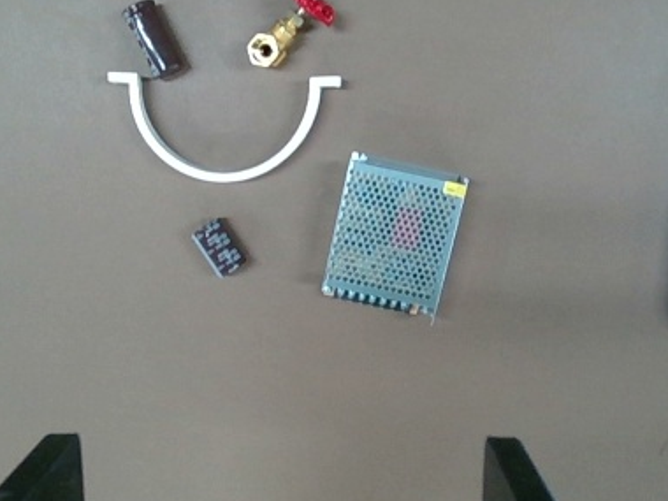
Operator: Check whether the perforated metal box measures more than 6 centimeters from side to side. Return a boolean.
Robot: true
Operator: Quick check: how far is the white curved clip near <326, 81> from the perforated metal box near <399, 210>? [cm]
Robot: ~12.5 centimeters
